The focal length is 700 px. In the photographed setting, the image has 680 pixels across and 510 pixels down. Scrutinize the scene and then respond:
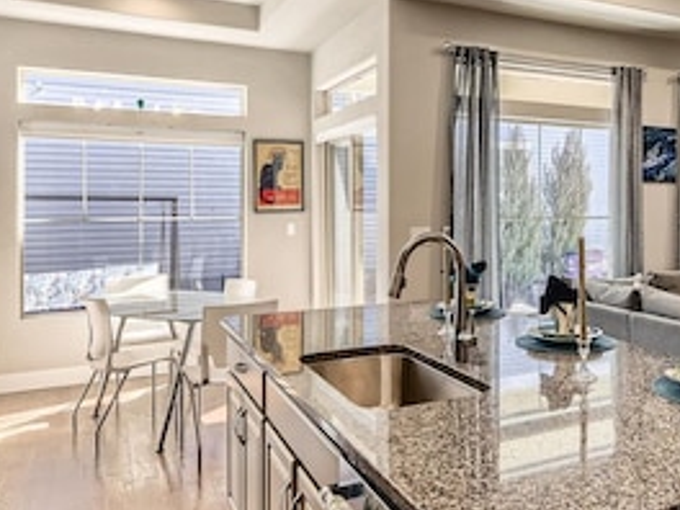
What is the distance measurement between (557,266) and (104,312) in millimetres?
3171

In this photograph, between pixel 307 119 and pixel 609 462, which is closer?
pixel 609 462

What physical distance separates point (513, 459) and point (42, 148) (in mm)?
5473

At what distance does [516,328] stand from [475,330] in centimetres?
17

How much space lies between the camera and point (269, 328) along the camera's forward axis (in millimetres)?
2848

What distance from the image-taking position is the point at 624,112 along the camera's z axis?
525cm

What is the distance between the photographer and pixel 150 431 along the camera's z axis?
4.89 meters

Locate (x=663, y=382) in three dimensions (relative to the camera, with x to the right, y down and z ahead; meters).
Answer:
(0.84, 0.33, 1.72)

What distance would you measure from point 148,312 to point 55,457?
3.03 ft

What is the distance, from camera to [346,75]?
5.55 meters

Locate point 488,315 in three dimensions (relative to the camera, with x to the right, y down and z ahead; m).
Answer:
(0.64, 0.25, 2.90)

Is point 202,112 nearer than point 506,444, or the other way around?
point 506,444

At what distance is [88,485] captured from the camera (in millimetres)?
4051

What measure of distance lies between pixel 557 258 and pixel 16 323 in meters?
4.17

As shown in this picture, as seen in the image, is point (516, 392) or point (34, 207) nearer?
point (516, 392)

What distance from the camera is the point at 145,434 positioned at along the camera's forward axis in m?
4.85

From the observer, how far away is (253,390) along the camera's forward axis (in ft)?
8.21

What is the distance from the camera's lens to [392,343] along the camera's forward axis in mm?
2462

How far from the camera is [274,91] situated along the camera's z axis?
6404mm

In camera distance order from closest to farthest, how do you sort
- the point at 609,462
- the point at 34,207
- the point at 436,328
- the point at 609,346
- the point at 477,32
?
the point at 609,462 < the point at 609,346 < the point at 436,328 < the point at 477,32 < the point at 34,207

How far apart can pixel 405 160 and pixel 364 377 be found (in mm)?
2455

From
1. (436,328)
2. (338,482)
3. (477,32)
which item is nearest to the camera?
(338,482)

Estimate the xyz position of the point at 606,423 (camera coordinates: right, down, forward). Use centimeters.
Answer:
(60, 37, 150)
